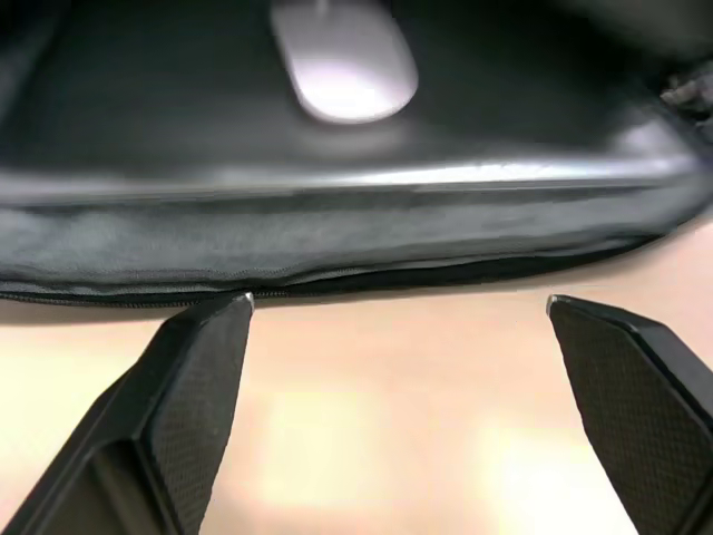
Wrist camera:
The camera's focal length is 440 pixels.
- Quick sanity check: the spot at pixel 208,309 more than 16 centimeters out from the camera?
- No
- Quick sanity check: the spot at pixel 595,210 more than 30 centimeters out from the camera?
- No
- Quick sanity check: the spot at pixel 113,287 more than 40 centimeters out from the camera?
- No
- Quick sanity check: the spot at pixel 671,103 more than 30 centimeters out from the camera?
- No
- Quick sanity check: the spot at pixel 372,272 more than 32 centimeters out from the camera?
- No
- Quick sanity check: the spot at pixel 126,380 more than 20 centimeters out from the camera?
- No
